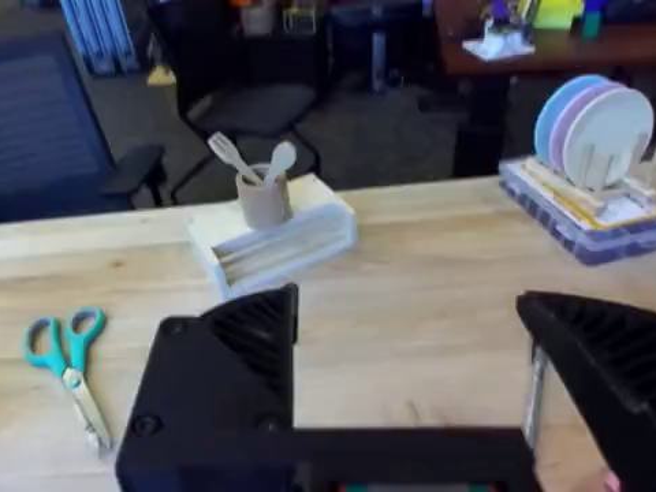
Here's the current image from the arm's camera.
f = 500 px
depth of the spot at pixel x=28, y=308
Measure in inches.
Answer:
approx. 21 inches
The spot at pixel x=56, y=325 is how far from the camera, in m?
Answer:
approx. 0.52 metres
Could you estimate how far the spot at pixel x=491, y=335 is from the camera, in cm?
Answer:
approx. 48 centimetres
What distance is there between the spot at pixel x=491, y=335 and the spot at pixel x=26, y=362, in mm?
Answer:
approx. 461 millimetres
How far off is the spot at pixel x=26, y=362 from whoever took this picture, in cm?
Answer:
approx. 48 centimetres
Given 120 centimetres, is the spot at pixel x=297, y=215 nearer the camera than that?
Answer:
yes
